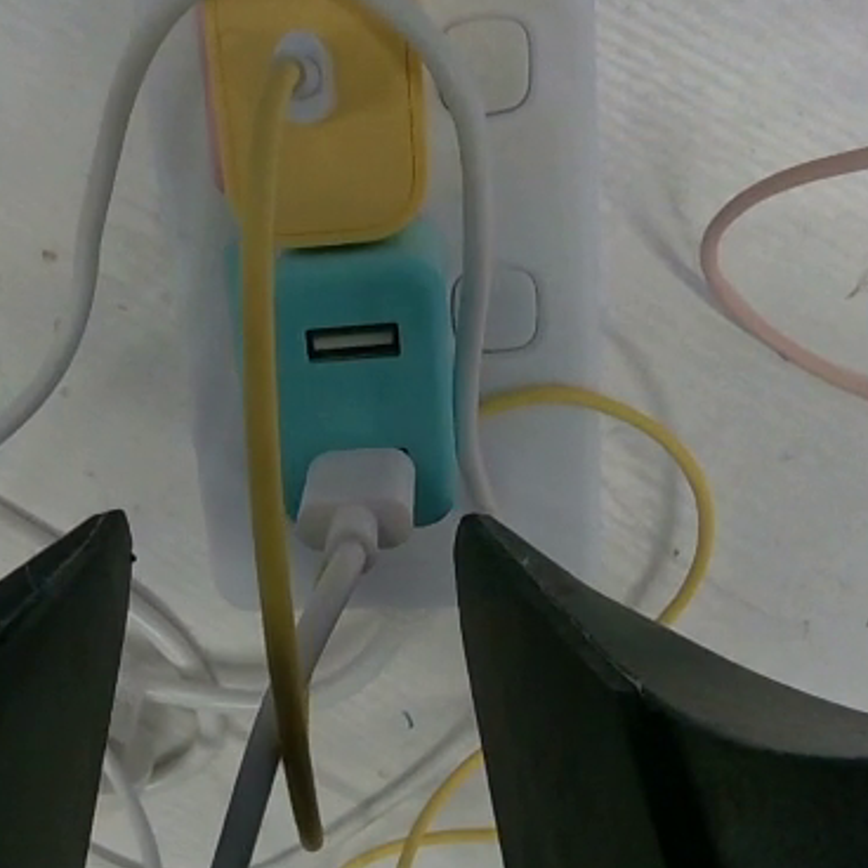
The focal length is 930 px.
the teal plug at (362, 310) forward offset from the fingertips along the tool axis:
1.4 centimeters
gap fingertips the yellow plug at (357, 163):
5.9 centimeters
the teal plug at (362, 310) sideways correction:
right by 1.0 centimeters
